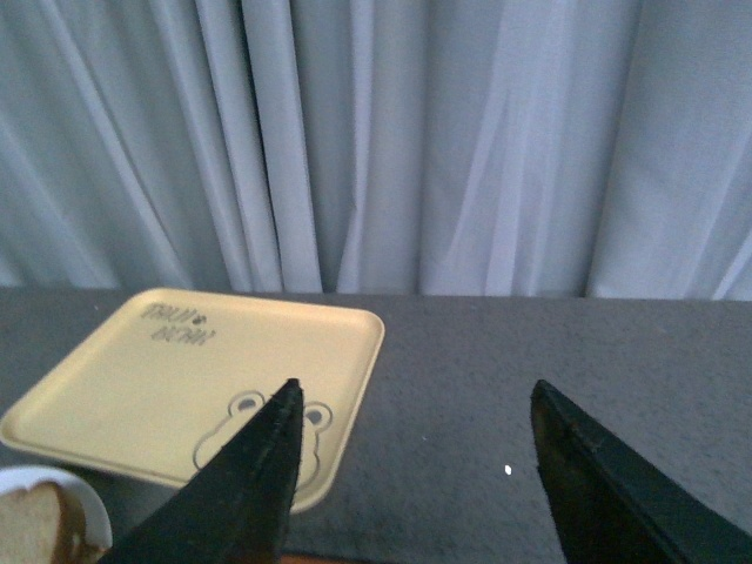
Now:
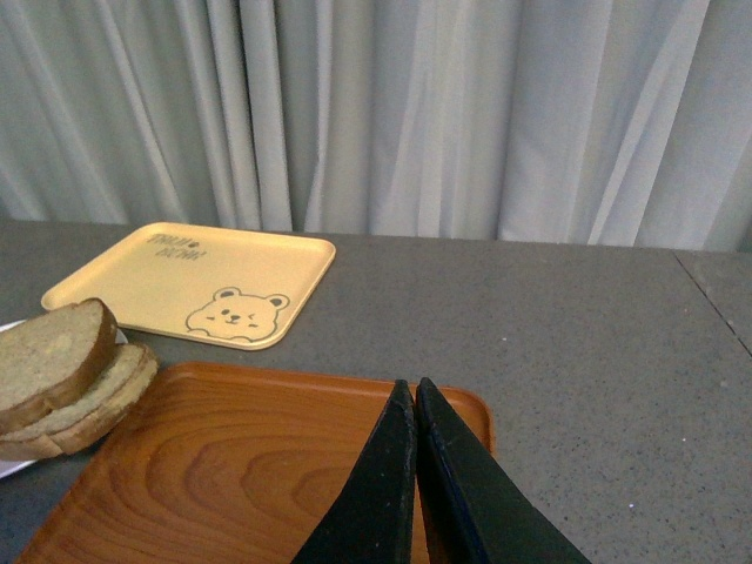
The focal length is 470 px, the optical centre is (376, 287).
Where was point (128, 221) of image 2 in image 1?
[119, 283]
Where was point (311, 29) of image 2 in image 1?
[344, 38]
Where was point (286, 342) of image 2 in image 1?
[335, 493]
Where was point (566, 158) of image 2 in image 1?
[703, 197]
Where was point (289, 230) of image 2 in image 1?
[319, 292]
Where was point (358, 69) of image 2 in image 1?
[409, 89]
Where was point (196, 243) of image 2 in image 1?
[203, 318]
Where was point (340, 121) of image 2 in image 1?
[383, 158]
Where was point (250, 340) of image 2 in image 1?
hidden
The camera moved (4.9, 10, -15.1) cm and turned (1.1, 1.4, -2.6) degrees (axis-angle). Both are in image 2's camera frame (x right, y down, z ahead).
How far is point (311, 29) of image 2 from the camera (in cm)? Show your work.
Match in image 1: (344, 38)
Lens distortion: small
Corrected for the turn = (344, 38) rotated by (-1.1, -1.4, 2.6) degrees = (344, 48)
Parallax in x = 344 - 311 = 33 px
Pixels from centre = 344 - 376 = -32 px
Depth = (focal length × move right - pixels from centre × move ahead) / parallax = (470 × 4.9 - (-32) × (-15.1)) / 33 = (2303 - 483.2) / 33 = 1819.8 / 33 = 55.1 cm
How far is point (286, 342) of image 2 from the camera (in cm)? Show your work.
Match in image 1: (335, 493)
Lens distortion: small
Corrected for the turn = (335, 493) rotated by (-1.1, -1.4, 2.6) degrees = (313, 502)
Parallax in y = 502 - 342 = 160 px
Pixels from centre = 502 - 287 = 215 px
Depth = (focal length × move down - pixels from centre × move ahead) / parallax = (470 × 10 - 215 × (-15.1)) / 160 = (4700 - (-3246.5)) / 160 = 7946.5 / 160 = 49.7 cm
